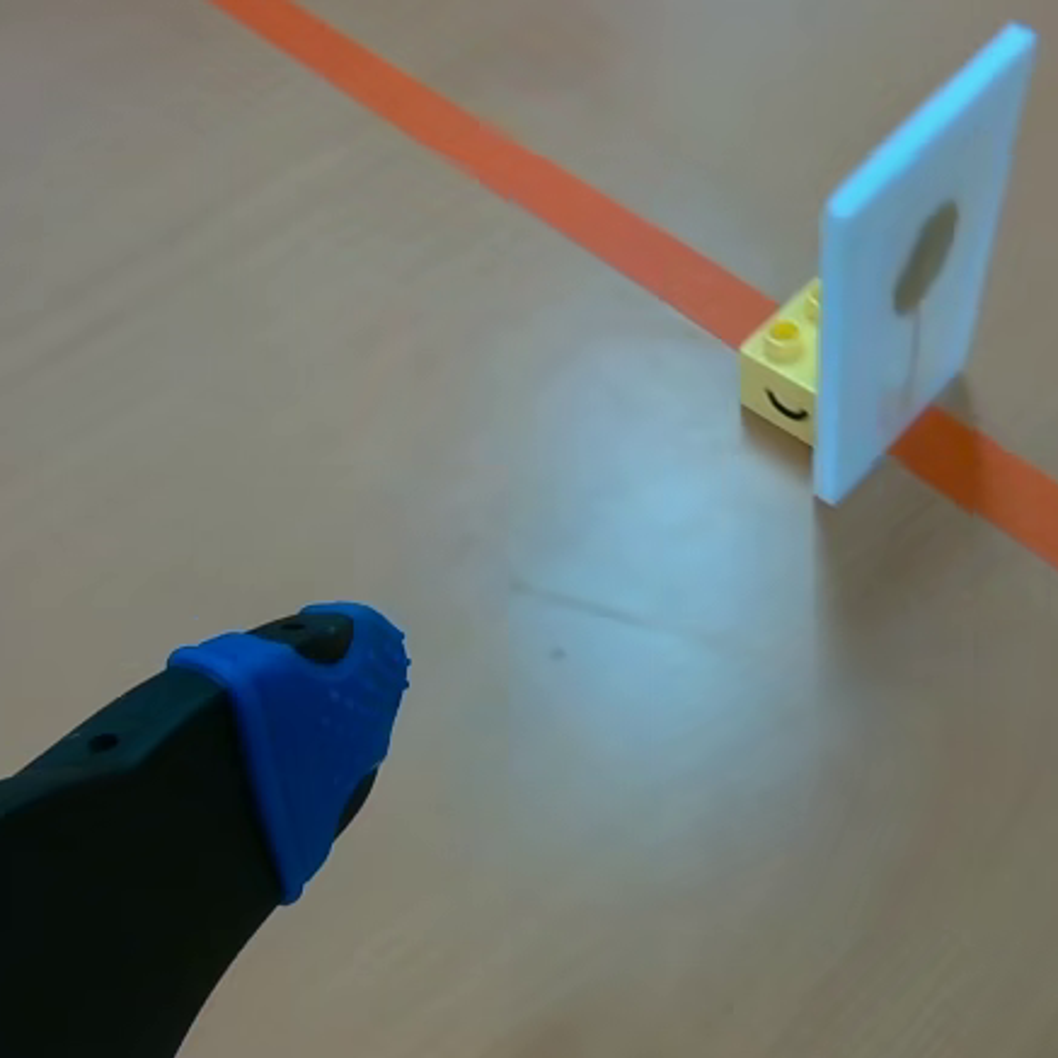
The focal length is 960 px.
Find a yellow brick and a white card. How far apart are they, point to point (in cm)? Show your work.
Yellow brick: at (778, 357), depth ≈ 21.0 cm
White card: at (909, 228), depth ≈ 16.3 cm
Difference in the image plane ≈ 2.0 cm
Depth difference = 21.0 - 16.3 = 4.7 cm
Distance = √(difference in the image plane² + depth difference²) = √(2.0² + 4.7²) = 5.1 cm
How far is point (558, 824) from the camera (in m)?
0.18
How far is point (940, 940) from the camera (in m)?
0.17
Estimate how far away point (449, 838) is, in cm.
18.3
